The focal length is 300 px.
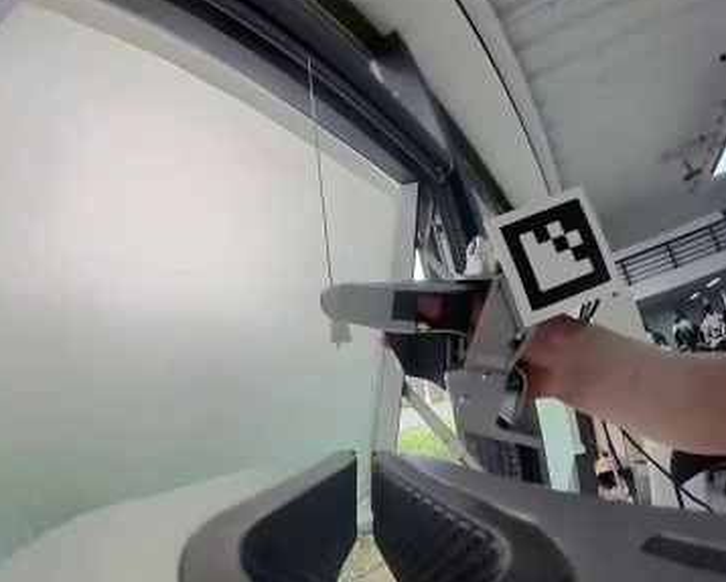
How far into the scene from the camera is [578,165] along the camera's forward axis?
2.164m

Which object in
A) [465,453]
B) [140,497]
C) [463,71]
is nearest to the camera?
[140,497]

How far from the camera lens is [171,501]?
308mm

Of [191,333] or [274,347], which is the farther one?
[274,347]

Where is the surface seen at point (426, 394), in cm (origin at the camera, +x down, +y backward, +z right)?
(22.1, -62.2, 13.7)

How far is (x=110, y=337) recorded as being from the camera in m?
0.288

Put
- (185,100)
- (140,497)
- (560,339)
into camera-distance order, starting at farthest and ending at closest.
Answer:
(185,100) → (140,497) → (560,339)

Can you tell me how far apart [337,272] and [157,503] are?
462mm

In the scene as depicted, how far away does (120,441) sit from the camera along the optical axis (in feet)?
0.921

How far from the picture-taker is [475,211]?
66.8 centimetres

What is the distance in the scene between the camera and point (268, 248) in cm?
45.7

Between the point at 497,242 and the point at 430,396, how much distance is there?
0.526 meters

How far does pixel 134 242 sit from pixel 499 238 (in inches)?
14.91

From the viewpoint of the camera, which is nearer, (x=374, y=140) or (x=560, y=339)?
(x=560, y=339)

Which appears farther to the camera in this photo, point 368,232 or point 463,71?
point 463,71

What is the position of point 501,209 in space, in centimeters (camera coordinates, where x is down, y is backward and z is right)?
(-60.7, -211.2, 102.0)

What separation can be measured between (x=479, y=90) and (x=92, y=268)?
61.42 inches

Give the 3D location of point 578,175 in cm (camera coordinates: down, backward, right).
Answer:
(-103.6, -227.8, 188.1)

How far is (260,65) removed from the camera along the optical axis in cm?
38.6

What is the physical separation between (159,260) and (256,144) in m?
0.232

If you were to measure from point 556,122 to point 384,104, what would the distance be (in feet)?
6.491

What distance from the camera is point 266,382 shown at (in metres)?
0.443

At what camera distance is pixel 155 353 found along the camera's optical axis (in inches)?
12.83
